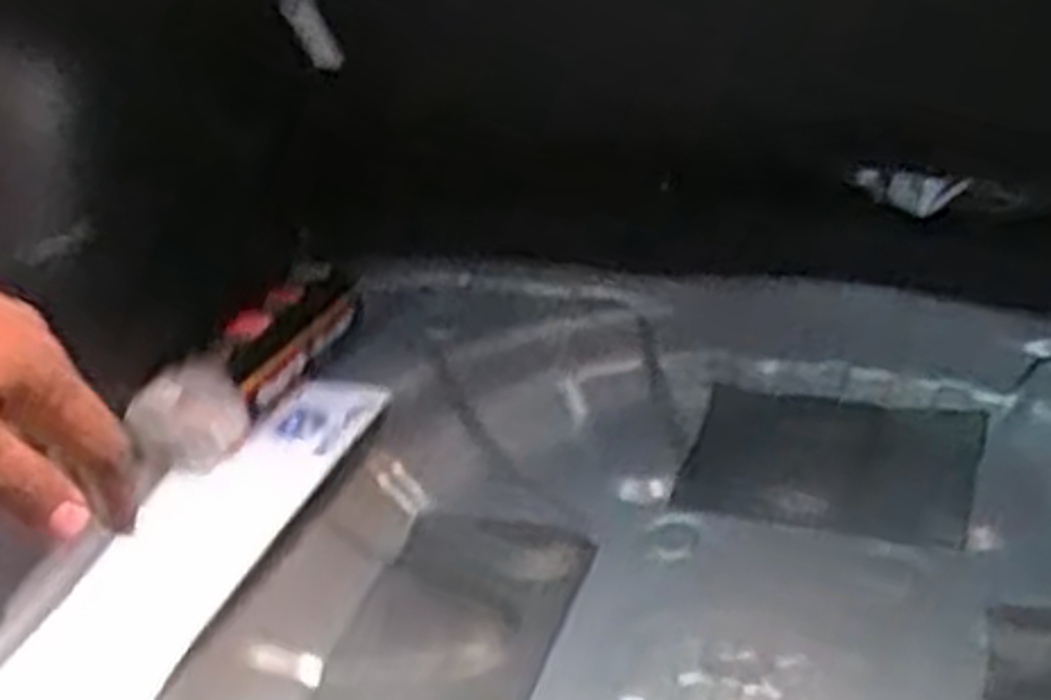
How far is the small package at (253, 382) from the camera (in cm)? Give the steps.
Edge pixels: (139, 456), (356, 292)
Real size ≈ 21.9 cm
Apparent size = √((356 - 139)² + (456 - 292)²) = 272 px
Focal length ≈ 1520 px
Depth = focal length · real size / apparent size = 1520 · 21.9 / 272 = 122.4 cm
